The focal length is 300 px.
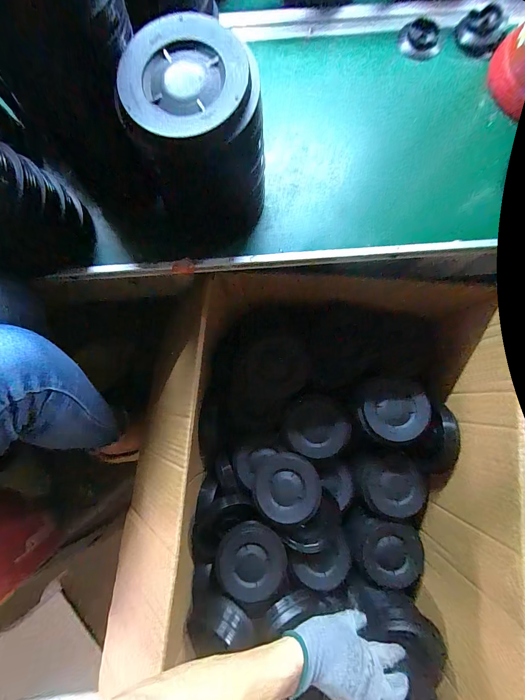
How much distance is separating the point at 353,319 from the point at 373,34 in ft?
1.460

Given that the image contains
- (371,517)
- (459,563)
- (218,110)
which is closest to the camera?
(218,110)

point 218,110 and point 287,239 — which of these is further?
point 287,239

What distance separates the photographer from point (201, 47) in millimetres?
251

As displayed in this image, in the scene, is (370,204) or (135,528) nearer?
(370,204)

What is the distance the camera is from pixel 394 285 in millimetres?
517

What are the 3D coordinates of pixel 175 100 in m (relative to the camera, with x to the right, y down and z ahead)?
(-0.072, -0.207, 0.250)

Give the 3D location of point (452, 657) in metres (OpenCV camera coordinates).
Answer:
(0.298, 0.481, 0.474)

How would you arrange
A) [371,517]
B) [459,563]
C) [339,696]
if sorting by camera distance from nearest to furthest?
[339,696], [459,563], [371,517]

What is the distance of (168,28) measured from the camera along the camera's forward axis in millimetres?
248

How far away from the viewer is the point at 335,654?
388mm

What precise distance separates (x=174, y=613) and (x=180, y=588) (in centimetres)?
3.3

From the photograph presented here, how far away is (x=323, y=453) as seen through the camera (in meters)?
0.567

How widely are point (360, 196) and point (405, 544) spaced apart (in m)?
0.597

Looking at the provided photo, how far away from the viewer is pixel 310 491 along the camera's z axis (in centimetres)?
54.9

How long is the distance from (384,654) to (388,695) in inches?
1.46

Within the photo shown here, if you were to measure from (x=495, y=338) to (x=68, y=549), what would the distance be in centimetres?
110.5

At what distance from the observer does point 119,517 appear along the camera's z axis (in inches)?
34.64

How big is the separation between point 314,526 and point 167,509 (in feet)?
1.008

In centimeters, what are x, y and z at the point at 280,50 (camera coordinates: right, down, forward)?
(2.6, -43.3, 43.8)

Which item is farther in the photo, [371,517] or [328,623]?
[371,517]

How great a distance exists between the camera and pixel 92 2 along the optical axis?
26.4cm

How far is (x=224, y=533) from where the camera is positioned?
0.543 meters
